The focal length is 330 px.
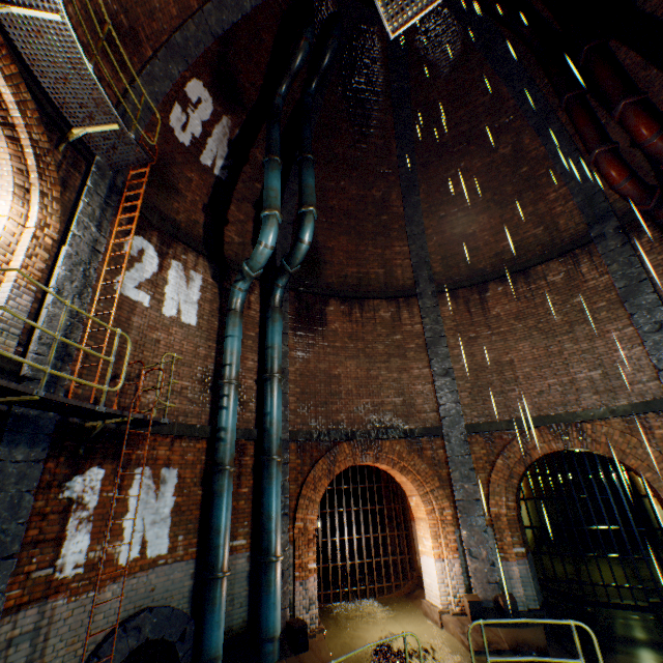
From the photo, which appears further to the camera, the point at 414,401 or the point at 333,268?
the point at 333,268

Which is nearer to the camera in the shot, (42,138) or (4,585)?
(4,585)

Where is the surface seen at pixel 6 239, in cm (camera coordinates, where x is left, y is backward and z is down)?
(491, -501, -139)

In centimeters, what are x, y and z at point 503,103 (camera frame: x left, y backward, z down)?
(-585, -1124, -775)

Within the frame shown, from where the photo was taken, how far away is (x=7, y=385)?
3.69 metres

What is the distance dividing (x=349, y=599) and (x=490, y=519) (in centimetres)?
530

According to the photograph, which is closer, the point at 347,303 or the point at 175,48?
the point at 175,48

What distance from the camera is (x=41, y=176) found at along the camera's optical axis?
5500 mm

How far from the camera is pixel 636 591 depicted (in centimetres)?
1069

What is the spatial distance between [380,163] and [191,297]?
9015 mm

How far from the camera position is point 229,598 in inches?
283

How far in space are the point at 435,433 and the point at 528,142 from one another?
10.2 m

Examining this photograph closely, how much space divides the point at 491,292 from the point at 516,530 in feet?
23.7

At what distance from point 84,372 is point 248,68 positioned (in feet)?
32.9

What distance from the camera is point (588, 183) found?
1001 cm

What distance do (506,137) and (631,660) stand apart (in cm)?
1440

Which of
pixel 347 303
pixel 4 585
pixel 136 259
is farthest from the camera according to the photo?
pixel 347 303

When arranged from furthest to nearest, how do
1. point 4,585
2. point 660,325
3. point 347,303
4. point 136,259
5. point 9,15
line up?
point 347,303 > point 660,325 > point 136,259 > point 9,15 > point 4,585

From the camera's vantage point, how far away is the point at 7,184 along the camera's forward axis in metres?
5.14

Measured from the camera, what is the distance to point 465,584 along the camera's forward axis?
344 inches

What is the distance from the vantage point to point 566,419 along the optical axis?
9172 mm

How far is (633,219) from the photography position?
29.9 feet

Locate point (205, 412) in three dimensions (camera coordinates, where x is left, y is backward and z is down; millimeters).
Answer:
(3094, -8148, 1999)
